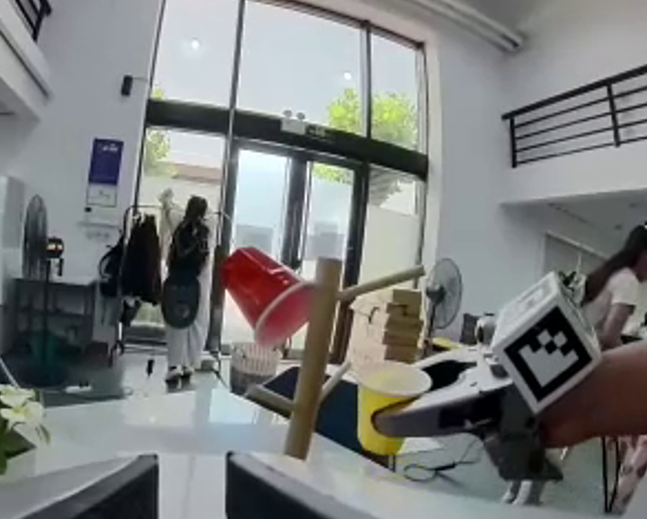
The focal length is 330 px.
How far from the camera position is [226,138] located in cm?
339.7

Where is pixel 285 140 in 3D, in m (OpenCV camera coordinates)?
(-0.366, -1.334, 3.694)

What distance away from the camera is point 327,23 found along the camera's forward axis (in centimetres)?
407.9

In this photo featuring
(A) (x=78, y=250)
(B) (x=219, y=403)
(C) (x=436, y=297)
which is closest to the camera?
(B) (x=219, y=403)

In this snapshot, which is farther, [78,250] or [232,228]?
[232,228]

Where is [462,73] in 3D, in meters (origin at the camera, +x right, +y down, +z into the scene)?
(2.095, -2.573, 4.681)

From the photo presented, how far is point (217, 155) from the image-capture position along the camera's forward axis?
3.39m

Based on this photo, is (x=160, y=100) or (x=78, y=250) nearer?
(x=78, y=250)

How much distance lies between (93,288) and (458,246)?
14.019 ft

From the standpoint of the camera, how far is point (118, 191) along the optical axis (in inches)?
104.59

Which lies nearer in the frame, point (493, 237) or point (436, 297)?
point (436, 297)

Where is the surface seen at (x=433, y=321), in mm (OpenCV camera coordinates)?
(1312, 698, 4063)

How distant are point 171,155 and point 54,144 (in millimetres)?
1200

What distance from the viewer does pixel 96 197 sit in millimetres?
2555

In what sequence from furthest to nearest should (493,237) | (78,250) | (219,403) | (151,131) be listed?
1. (493,237)
2. (151,131)
3. (78,250)
4. (219,403)

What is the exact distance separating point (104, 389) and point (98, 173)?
2.00 metres

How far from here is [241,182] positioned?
138.35 inches

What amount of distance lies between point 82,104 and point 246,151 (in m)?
1.77

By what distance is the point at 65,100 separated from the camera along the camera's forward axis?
2.41 meters

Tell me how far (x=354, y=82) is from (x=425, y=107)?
1098 mm

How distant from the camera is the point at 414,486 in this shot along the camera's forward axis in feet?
1.70

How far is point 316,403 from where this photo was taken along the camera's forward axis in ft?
0.85

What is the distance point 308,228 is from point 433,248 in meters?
1.61
